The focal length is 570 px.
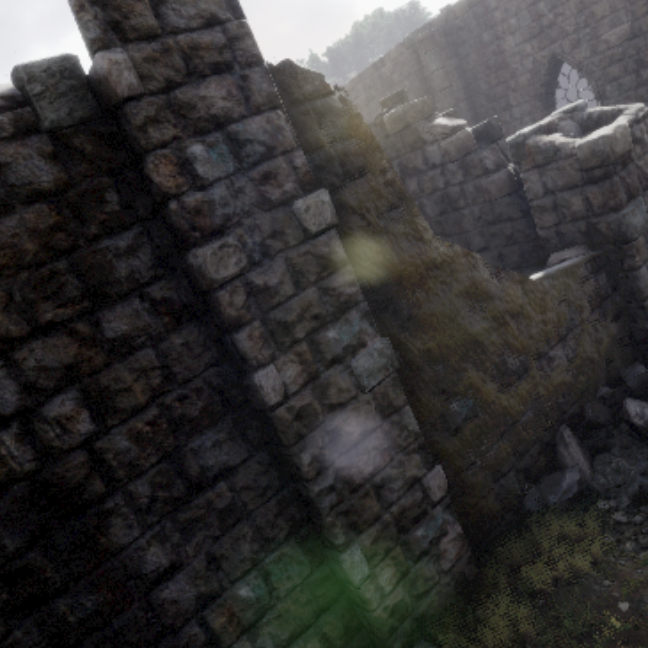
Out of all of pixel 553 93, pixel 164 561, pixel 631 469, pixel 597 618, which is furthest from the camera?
pixel 553 93

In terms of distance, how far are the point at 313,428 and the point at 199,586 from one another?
1.54 meters

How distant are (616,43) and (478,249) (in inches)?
392

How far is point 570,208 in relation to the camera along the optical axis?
7.85 metres

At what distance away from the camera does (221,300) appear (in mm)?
4448

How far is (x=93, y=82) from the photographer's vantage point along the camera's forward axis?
13.9 ft

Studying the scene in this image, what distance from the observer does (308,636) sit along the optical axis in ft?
16.6

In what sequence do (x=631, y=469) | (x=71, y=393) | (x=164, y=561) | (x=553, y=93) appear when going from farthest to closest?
(x=553, y=93), (x=631, y=469), (x=164, y=561), (x=71, y=393)

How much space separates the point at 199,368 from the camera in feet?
15.2

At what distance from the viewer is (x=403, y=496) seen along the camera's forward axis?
5.30m

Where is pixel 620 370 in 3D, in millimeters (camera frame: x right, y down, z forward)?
(4174, 652, 7708)

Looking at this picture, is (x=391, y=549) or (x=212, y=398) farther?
(x=391, y=549)

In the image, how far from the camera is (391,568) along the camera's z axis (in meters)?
5.18

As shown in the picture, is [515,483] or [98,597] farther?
[515,483]

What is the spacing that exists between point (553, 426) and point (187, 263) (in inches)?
197

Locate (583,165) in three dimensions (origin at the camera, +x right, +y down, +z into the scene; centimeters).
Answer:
(347, -210, 743)

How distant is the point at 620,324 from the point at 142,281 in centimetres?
646

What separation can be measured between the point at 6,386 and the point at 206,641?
99.8 inches

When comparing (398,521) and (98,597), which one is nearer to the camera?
(98,597)

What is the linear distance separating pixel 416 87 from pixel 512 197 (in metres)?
14.2

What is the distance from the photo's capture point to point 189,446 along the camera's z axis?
15.0 feet

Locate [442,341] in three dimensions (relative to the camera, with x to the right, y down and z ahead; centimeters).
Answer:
(129, 19, 601)

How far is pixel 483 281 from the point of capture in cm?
637
